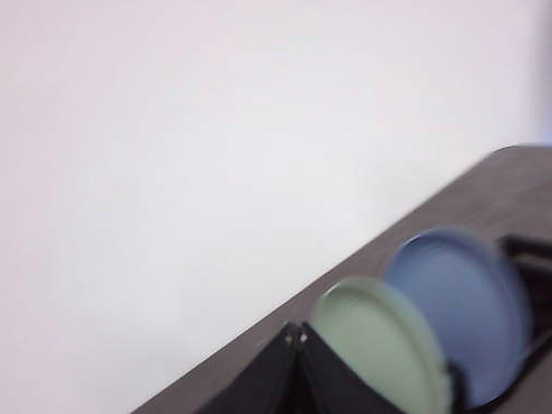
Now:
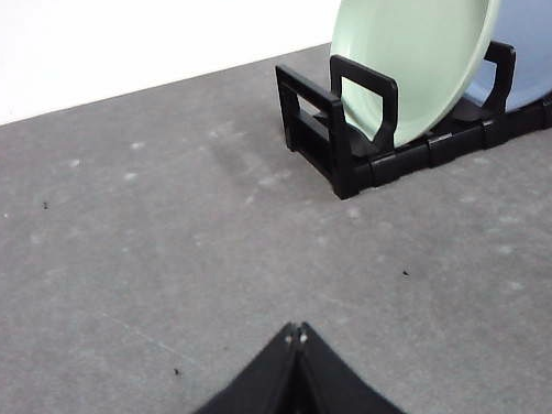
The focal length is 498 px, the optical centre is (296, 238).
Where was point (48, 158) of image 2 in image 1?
out of view
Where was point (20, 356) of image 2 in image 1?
out of view
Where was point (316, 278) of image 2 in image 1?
out of view
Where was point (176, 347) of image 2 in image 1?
out of view
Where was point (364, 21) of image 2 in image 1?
hidden
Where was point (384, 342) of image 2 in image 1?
out of view
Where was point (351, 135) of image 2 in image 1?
out of view
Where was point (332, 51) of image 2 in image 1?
hidden
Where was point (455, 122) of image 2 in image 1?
out of view
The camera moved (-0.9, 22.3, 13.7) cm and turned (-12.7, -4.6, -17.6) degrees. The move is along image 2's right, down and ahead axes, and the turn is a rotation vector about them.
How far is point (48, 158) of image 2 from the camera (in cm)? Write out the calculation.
Same point in image 1: out of view, so can't triangulate
Depth by eye ≈ 52.6 cm
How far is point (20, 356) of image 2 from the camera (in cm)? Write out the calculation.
Same point in image 1: out of view, so can't triangulate
Depth by eye ≈ 29.3 cm
